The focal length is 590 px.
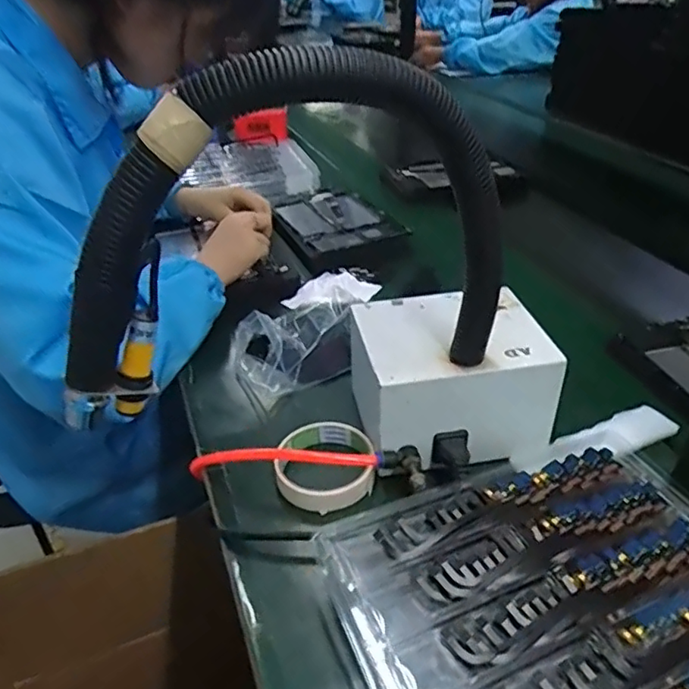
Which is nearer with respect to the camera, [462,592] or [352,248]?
[462,592]

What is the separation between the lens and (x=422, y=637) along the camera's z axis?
36.4 cm

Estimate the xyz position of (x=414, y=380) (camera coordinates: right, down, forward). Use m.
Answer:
(0.055, 0.028, 0.459)

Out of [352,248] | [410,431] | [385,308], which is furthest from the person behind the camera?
[352,248]

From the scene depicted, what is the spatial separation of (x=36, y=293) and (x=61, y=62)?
26.7cm

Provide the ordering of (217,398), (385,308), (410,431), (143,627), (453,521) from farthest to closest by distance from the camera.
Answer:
(143,627)
(217,398)
(385,308)
(410,431)
(453,521)

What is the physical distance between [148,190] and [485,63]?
194.6 centimetres

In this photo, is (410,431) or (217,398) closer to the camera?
(410,431)

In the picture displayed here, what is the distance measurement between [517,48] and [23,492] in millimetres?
1928

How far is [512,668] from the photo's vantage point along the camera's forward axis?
1.116 feet

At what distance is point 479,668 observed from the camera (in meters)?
0.340

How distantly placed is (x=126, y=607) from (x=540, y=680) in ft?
1.728

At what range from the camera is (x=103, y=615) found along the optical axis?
687 mm

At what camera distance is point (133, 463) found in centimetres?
85.6

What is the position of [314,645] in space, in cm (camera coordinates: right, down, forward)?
(-1.9, 19.9, 39.2)

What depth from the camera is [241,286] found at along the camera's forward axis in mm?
761

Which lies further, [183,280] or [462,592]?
[183,280]

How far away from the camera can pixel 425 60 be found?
2063mm

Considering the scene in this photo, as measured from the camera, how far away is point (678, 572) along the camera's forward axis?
1.270 feet

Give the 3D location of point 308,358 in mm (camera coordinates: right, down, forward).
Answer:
(-38, 15, 626)

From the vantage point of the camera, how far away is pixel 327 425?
0.551 meters

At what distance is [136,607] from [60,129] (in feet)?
1.768

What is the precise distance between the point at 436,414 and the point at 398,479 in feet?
0.245
